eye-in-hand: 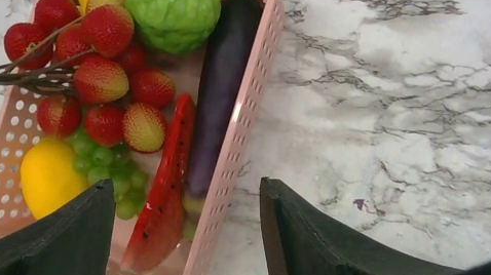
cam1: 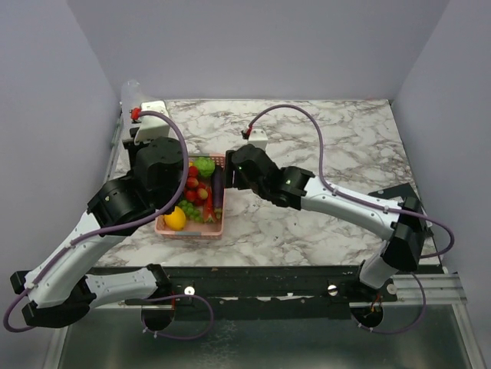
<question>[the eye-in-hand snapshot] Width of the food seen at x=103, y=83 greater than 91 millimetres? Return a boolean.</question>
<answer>False</answer>
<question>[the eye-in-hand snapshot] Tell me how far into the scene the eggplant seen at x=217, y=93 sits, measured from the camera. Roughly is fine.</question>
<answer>The range from the camera to the eggplant seen at x=217, y=93 is 322 millimetres.</answer>
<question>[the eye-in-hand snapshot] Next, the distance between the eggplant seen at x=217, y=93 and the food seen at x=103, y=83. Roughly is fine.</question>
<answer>Between the eggplant seen at x=217, y=93 and the food seen at x=103, y=83, the distance is 89 millimetres.</answer>
